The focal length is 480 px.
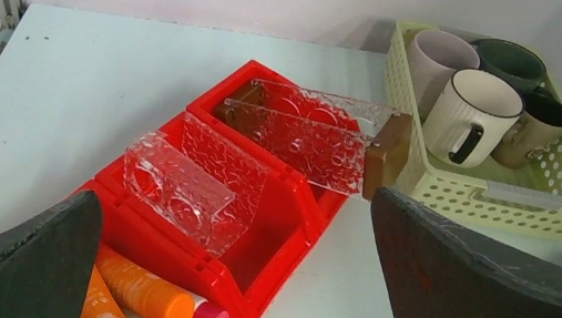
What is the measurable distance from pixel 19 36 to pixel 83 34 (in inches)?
3.30

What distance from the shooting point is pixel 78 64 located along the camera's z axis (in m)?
0.60

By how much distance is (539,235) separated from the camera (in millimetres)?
570

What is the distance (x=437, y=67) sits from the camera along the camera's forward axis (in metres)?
0.61

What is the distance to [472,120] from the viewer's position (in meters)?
0.56

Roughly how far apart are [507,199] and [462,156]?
0.08m

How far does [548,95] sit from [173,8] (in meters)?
0.52

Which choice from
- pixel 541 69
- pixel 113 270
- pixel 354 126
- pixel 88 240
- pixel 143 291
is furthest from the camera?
pixel 541 69

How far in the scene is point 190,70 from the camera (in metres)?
0.64

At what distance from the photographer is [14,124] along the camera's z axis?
1.685 ft

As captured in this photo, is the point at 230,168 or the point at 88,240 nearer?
the point at 88,240

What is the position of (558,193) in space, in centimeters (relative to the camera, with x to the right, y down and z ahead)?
(32.7, 4.0, 59.6)

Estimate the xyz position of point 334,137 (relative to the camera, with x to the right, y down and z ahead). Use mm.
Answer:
(49, -20, 454)

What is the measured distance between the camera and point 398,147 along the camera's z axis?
0.46 metres

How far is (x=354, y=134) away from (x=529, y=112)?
0.29 m

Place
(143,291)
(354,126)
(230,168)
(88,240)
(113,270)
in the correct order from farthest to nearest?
(354,126)
(230,168)
(113,270)
(143,291)
(88,240)

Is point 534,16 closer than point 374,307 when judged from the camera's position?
No

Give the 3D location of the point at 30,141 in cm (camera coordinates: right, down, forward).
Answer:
(-27.8, -1.9, 50.4)

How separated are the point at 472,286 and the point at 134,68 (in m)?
0.59

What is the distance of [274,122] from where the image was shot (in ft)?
1.58

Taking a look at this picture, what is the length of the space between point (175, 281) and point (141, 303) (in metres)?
0.05

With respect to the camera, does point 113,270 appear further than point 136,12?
No

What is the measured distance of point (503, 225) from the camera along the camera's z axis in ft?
1.83
